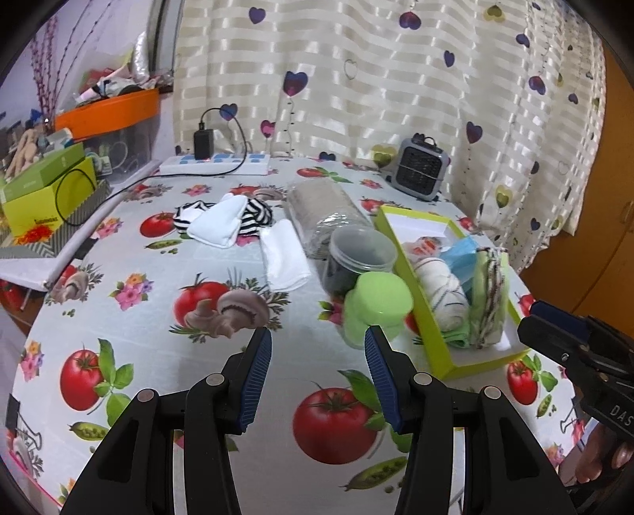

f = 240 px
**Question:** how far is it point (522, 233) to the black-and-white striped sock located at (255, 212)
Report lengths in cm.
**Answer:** 100.9 centimeters.

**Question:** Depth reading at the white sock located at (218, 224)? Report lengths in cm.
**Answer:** 27.8 centimeters.

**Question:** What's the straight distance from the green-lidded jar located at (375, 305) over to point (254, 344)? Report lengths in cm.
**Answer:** 11.2 centimeters.

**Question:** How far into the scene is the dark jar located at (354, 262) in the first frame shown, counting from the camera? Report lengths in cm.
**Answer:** 22.2 centimeters.

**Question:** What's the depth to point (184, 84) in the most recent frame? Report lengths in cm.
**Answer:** 41.1 centimeters.

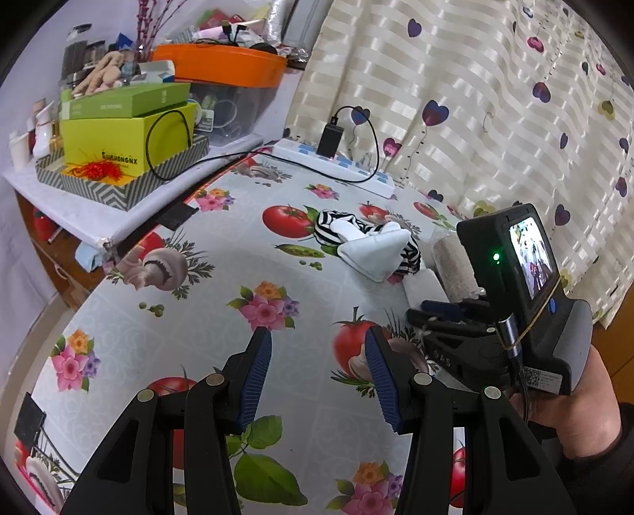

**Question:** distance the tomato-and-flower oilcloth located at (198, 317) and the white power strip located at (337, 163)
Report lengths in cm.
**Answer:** 39.6 centimeters.

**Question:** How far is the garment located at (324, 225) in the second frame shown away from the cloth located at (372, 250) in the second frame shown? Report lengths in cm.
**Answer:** 6.4 centimeters.

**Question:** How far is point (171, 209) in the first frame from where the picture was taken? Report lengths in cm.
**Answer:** 34.7 centimeters.

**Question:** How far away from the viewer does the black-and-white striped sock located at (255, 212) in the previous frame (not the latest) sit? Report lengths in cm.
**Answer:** 32.0 centimeters.

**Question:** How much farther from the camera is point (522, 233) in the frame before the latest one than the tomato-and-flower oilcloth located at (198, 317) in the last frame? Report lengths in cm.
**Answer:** 54.7 centimeters.

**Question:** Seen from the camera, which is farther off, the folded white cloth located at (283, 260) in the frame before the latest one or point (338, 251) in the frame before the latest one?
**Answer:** The folded white cloth located at (283, 260) in the frame before the latest one.

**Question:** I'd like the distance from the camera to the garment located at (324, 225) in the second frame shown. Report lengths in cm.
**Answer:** 28.1 centimeters.

